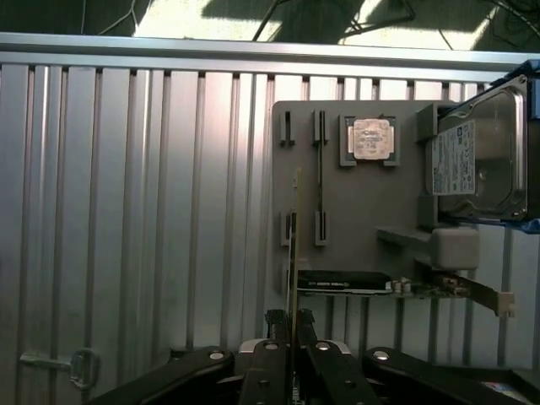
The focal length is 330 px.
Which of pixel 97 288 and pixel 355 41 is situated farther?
pixel 355 41

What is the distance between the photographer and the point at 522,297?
0.37 m

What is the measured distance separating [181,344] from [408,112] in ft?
1.21

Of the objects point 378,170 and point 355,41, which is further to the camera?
point 355,41

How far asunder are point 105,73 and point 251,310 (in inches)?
12.62

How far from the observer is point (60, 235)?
38.3 centimetres

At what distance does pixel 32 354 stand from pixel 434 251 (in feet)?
1.46

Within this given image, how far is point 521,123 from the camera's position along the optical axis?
0.22m

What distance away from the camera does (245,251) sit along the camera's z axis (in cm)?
37.9

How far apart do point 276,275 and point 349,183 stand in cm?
13.2

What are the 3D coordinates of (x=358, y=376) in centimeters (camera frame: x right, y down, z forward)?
(2.3, 4.4, 8.6)

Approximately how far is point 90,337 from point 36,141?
0.781 feet

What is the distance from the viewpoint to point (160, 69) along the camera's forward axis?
38.2 cm

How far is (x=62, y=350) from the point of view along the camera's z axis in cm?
38.3

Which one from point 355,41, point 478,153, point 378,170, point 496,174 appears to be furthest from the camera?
point 355,41

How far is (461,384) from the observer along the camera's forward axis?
0.08 metres

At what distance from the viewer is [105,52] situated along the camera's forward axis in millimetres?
385

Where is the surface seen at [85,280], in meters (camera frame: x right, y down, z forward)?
(-0.213, 0.086, 0.382)

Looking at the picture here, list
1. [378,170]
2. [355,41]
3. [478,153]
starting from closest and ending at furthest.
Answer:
[478,153] → [378,170] → [355,41]

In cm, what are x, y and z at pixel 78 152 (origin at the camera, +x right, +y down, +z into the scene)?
(-22.2, -6.3, 38.3)

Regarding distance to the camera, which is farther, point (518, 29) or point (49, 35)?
point (518, 29)

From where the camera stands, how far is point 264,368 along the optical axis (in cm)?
9.1

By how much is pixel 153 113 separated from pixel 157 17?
3.479ft
